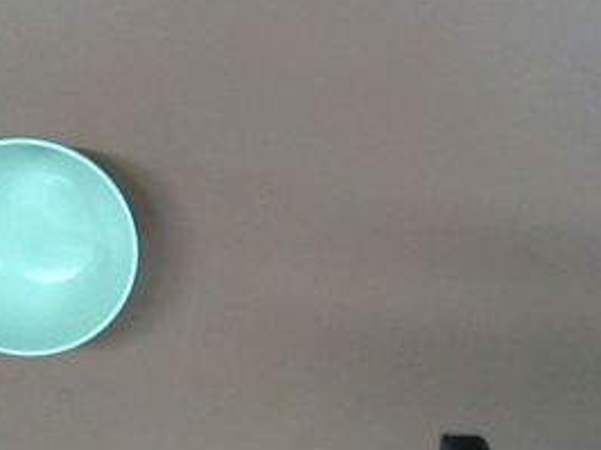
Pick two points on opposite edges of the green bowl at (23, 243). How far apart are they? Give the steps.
Physical size ≈ 13.2 cm
Edge pixels: (24, 141), (24, 353)
Apparent size = 353 - 141 = 212 px
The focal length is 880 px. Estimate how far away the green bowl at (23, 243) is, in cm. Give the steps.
Distance = focal length · physical size / apparent size = 880 · 13.2 / 212 = 54.8 cm
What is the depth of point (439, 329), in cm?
58.5
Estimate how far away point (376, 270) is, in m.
0.579
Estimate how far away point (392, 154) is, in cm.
56.7
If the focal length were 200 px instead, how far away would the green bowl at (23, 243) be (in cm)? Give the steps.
Distance = focal length · physical size / apparent size = 200 · 13.2 / 212 = 12.5 cm
